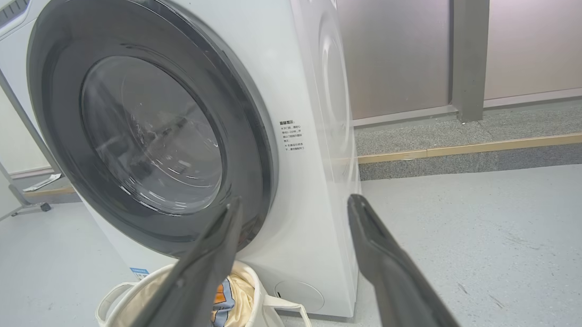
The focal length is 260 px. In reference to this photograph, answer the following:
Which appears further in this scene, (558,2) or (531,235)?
(558,2)

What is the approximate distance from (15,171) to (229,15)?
2.642 metres

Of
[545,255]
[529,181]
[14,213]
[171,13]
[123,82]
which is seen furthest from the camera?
[14,213]

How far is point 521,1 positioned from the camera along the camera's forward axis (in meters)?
0.961

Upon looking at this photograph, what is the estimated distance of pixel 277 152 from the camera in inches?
16.41

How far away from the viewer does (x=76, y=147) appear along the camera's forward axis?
0.540 meters

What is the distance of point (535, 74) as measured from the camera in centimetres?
106.1

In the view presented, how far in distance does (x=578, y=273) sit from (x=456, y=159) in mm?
517

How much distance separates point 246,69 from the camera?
14.80 inches

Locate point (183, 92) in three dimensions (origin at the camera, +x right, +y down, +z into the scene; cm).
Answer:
(-17.0, -11.2, 41.6)

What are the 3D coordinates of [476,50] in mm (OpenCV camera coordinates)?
(753, -459, 1035)

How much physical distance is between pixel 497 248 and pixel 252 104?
2.510 ft

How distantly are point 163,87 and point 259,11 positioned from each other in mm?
212

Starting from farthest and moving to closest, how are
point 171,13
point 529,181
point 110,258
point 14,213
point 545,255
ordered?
point 14,213
point 110,258
point 529,181
point 545,255
point 171,13

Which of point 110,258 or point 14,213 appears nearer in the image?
point 110,258

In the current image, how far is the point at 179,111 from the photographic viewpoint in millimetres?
462

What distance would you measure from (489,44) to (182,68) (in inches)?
48.85

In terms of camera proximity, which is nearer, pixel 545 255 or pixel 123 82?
pixel 123 82

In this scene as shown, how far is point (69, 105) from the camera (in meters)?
0.493

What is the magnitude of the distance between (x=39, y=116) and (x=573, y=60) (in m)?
1.753

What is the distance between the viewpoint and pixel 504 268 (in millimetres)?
634

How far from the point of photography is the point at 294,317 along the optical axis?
2.068 feet

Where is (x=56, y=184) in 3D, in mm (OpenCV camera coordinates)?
(-1653, 150, 1830)
